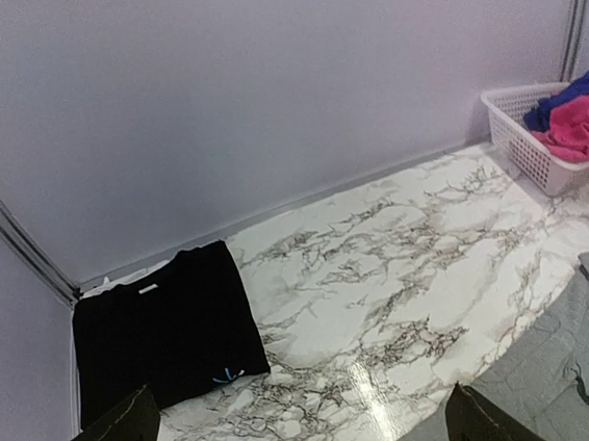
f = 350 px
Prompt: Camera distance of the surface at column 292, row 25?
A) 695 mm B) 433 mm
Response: B) 433 mm

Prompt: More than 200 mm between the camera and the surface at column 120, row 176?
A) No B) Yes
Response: B) Yes

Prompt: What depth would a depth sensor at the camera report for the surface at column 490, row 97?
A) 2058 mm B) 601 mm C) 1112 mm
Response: B) 601 mm

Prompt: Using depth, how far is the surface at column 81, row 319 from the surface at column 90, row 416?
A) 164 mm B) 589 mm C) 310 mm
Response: A) 164 mm

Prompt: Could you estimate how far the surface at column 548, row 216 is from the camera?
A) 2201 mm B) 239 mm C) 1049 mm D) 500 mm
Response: D) 500 mm

